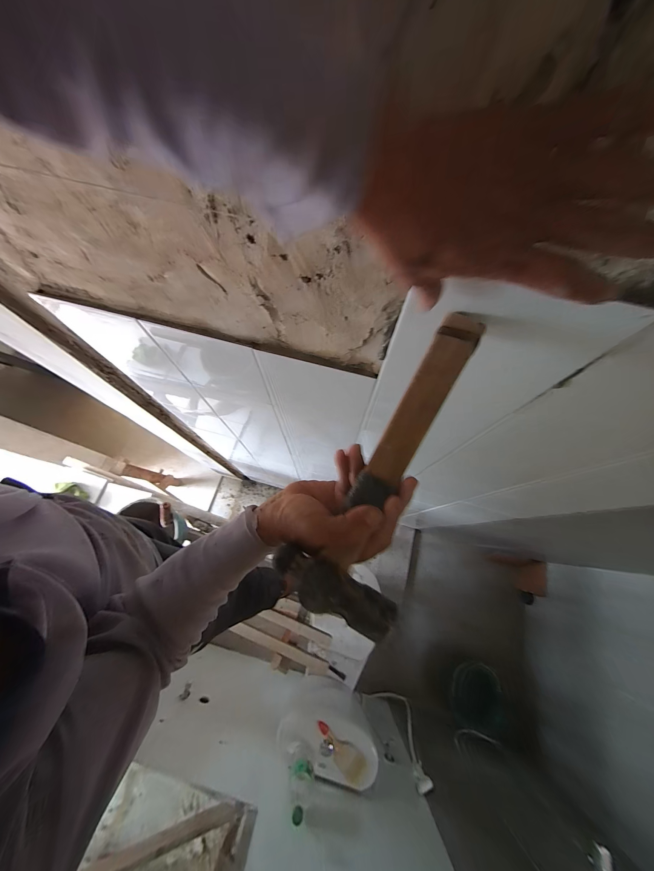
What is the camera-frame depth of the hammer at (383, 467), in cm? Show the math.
Edges: (462, 312), (360, 635)
Physical size across the view ≈ 31.4 cm
Apparent size = √((462 - 360)² + (635 - 312)²) = 339 px
Focal length ≈ 280 px
Distance = focal length · physical size / apparent size = 280 · 31.4 / 339 = 25.9 cm
